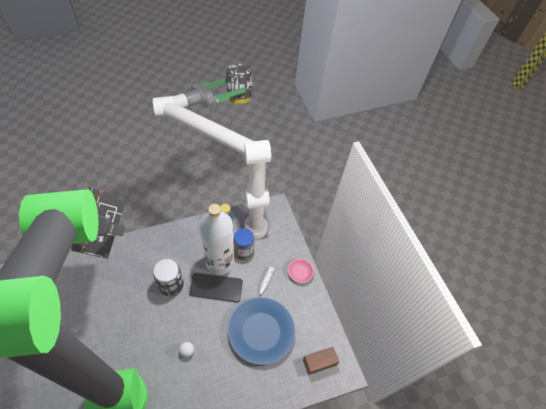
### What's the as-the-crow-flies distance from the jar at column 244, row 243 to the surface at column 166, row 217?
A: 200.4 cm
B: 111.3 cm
B

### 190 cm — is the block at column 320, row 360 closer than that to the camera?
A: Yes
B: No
A

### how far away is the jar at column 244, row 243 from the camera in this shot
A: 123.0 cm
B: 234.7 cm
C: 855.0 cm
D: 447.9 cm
A

